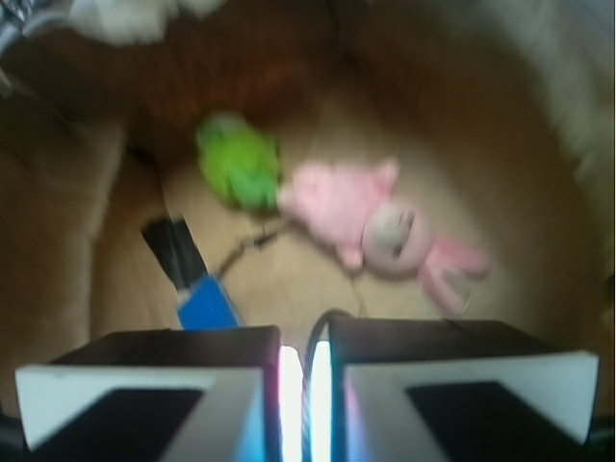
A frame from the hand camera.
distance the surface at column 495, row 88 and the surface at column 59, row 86 around 0.18 metres
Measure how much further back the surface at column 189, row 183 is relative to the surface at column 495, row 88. around 0.09 metres
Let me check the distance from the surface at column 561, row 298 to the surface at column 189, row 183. around 0.22 metres
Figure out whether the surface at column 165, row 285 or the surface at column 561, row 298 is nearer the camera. the surface at column 561, row 298
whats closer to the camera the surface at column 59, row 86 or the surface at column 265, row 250 the surface at column 59, row 86
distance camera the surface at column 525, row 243 around 0.15 metres
